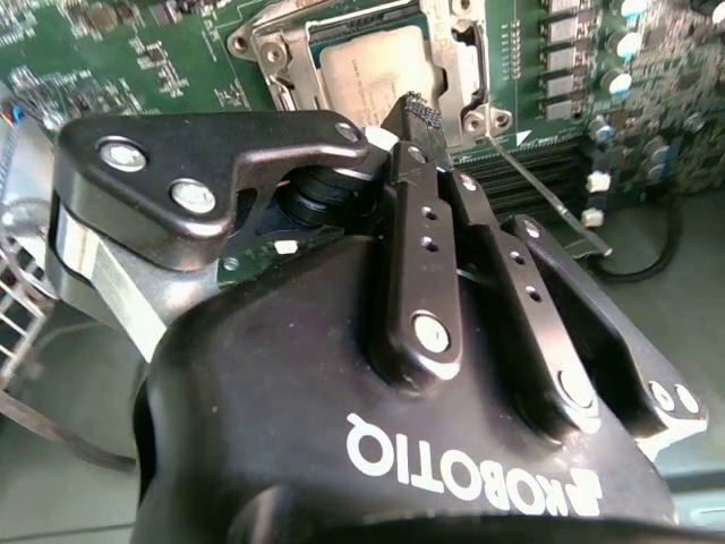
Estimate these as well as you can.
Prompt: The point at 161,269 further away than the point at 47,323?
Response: no

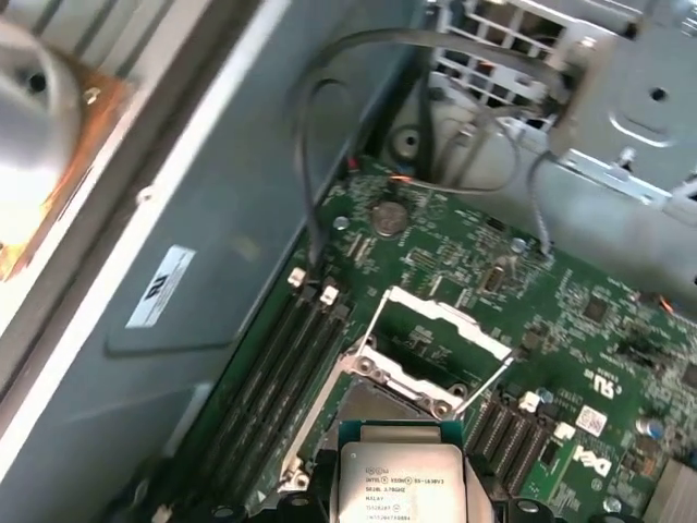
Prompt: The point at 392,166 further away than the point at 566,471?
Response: yes

